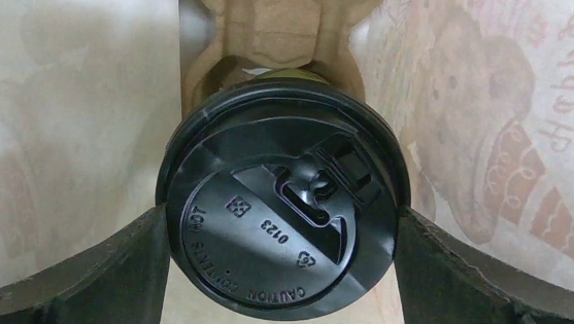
the takeout coffee near <283, 201> camera distance (cm) = 13.8
the point at <306, 110> distance to camera (cm) = 13.4
sensor-to-point at <452, 244> distance (cm) = 10.6
the point at <122, 241> z distance from camera (cm) = 10.9
the point at <326, 287> camera range (cm) = 14.8
